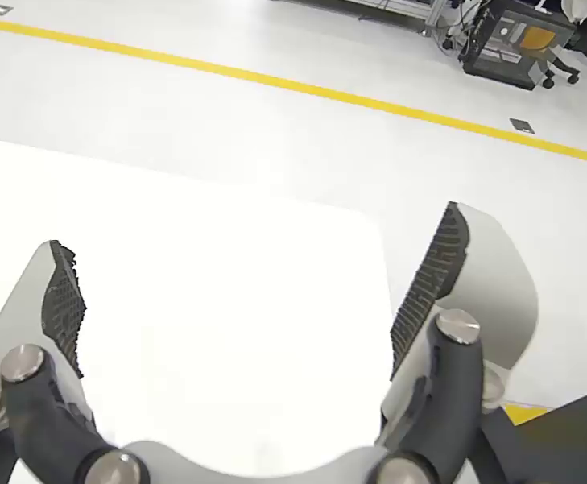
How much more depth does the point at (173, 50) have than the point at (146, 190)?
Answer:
~150 cm
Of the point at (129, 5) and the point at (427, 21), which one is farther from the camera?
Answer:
the point at (427, 21)
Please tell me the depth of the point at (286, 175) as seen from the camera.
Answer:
~148 cm
